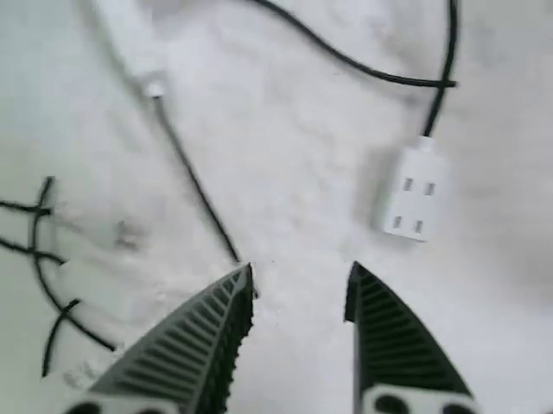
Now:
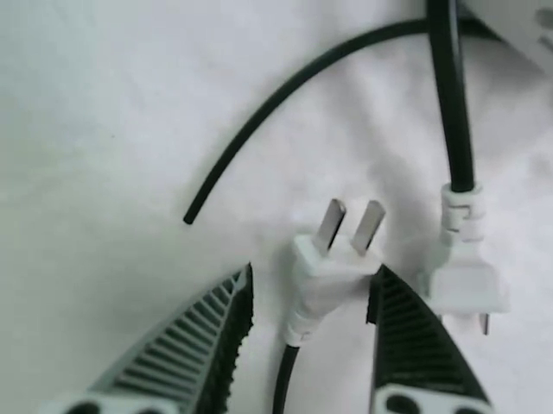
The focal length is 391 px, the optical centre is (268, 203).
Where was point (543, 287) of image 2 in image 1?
hidden
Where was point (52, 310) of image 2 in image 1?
[11, 389]
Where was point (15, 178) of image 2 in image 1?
out of view
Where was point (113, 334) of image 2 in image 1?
[39, 395]
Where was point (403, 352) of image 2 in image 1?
on the gripper
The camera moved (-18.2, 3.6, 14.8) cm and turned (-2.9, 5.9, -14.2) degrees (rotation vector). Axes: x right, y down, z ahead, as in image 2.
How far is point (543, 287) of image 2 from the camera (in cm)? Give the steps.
Same point in image 1: hidden, so can't triangulate
Estimated depth ≈ 11.9 cm
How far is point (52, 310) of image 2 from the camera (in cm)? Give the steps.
Same point in image 1: (11, 389)
Lens distortion: small
Corrected for the turn = (11, 389) rotated by (2.9, -5.9, 14.2) degrees = (-84, 302)
Shift in x = -84 − 52 = -136 px
Pixels from centre = -84 − 268 = -352 px
Depth = (focal length × move right − pixels from centre × move ahead) ÷ shift = (391 × (-18.2) − (-352) × 14.8) ÷ (-136) = (-7116.2 − (-5209.6)) ÷ (-136) = -1906.6 ÷ (-136) = 14.0 cm
